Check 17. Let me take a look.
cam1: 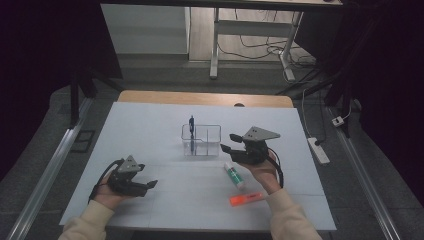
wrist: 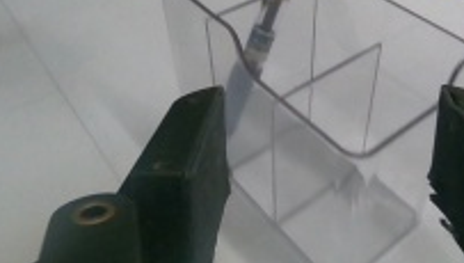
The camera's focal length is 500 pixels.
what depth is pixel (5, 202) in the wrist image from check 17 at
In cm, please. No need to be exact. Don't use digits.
Twenty-six centimetres
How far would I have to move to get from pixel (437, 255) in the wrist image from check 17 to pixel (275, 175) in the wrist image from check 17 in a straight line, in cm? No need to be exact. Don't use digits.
Nine centimetres
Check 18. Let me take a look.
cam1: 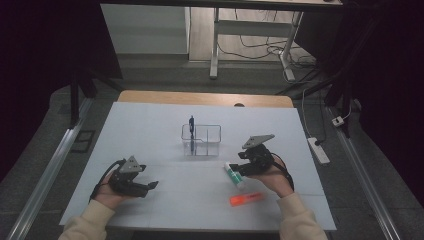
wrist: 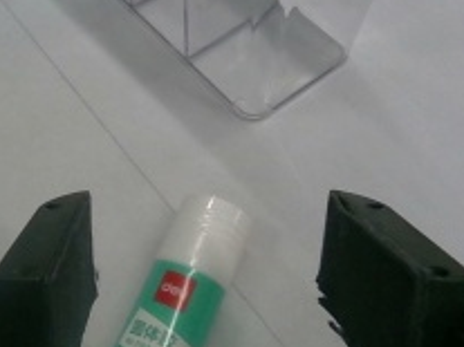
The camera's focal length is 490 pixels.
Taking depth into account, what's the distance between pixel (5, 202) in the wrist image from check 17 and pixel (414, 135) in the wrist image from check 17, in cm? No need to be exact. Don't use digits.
Twenty centimetres
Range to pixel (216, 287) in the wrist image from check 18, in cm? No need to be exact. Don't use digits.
Fifteen centimetres
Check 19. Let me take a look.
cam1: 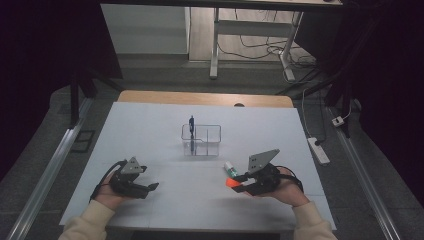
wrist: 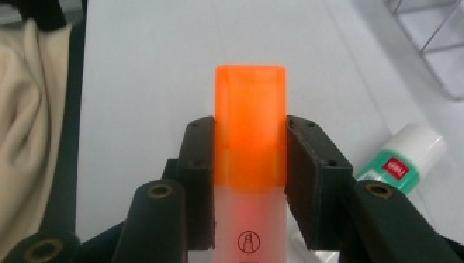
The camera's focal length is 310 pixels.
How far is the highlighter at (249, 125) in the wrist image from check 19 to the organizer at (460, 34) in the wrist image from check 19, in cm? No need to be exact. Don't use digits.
Twenty-two centimetres
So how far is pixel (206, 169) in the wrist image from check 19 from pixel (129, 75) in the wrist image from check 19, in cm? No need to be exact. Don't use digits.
Seventeen centimetres
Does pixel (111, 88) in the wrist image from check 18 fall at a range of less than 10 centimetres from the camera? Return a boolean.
False
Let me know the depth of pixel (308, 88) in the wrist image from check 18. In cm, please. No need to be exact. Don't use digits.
Twenty-one centimetres
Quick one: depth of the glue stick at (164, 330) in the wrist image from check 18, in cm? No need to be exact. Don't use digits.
Fourteen centimetres
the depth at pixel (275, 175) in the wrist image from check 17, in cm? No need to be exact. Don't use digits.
Twenty-one centimetres
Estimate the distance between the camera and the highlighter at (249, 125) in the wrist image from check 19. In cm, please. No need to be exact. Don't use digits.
Ten centimetres
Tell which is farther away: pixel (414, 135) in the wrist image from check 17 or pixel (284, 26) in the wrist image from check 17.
Pixel (284, 26) in the wrist image from check 17
